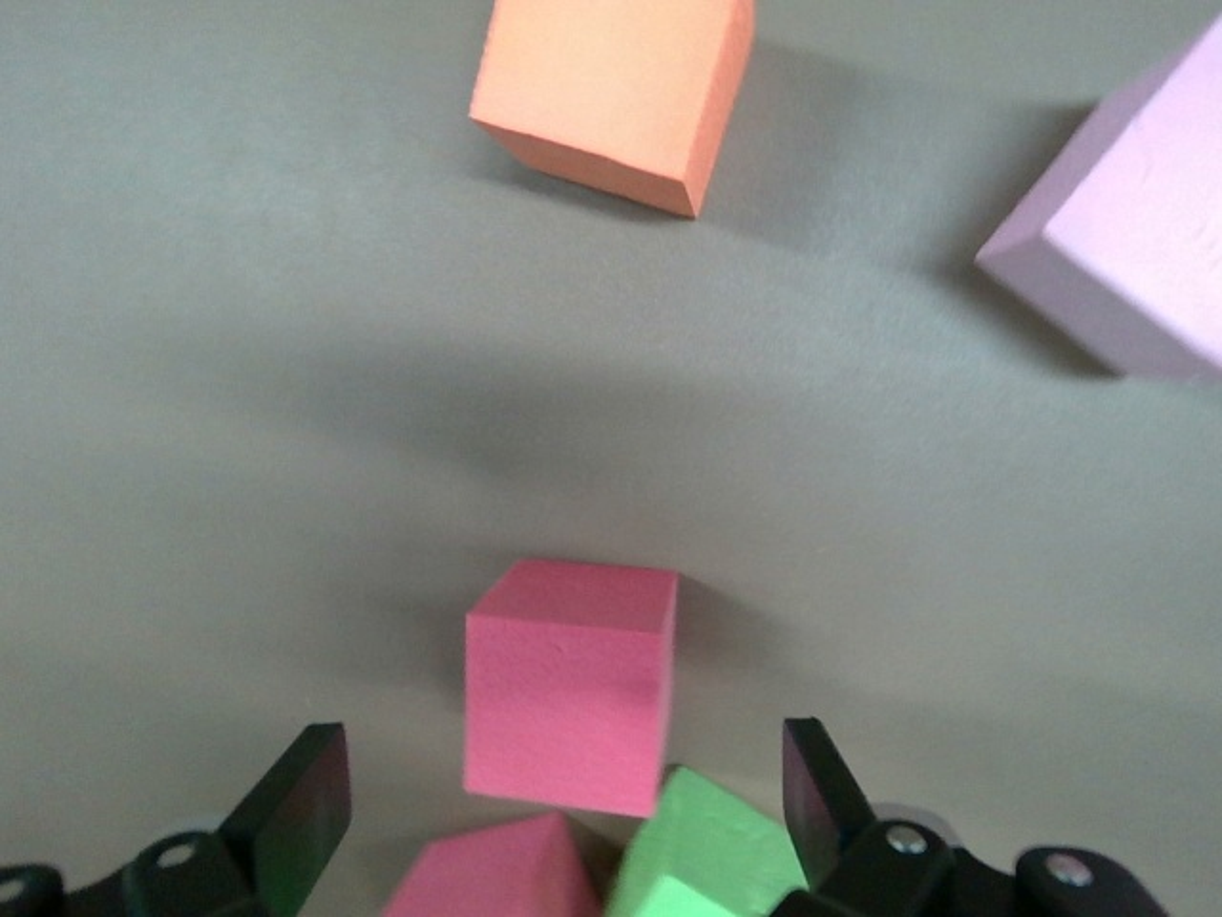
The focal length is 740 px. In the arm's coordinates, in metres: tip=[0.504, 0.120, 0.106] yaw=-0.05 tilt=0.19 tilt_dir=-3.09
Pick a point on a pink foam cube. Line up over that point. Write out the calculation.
Pink foam cube: at (569, 640)
Going straight down, the gripper lands at: (605, 652)
Offset right in the image ≈ -0.010 m
Offset up in the image ≈ 0.003 m
Image right, in the arm's axes = (cos(yaw), sin(yaw)) = (cos(-0.05), sin(-0.05)) = (0.999, -0.050)
Image up, in the arm's axes = (-sin(yaw), cos(yaw)) = (0.050, 0.999)
Move = offset right × image right + offset up × image up = -0.010 × (0.999, -0.050) + 0.003 × (0.050, 0.999) = (-0.010, 0.003) m
Goal = tip + move = (0.504, 0.120) + (-0.010, 0.003) = (0.494, 0.123) m
Distance to move = √((-0.010)² + 0.003²) = 0.010 m
Lined up to begin with (within 0.02 m)? 0.010 < 0.02, so yes
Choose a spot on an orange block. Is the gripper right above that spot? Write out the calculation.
Orange block: at (608, 94)
Going straight down, the gripper lands at: (605, 652)
Offset right in the image ≈ 0.003 m
Offset up in the image ≈ 0.149 m
Image right, in the arm's axes = (cos(yaw), sin(yaw)) = (cos(-0.05), sin(-0.05)) = (0.999, -0.050)
Image up, in the arm's axes = (-sin(yaw), cos(yaw)) = (0.050, 0.999)
Move = offset right × image right + offset up × image up = 0.003 × (0.999, -0.050) + 0.149 × (0.050, 0.999) = (0.010, 0.149) m
Goal = tip + move = (0.504, 0.120) + (0.010, 0.149) = (0.514, 0.269) m
Distance to move = √(0.010² + 0.149²) = 0.149 m
Lined up (within 0.02 m)? 0.149 ≥ 0.02, so no
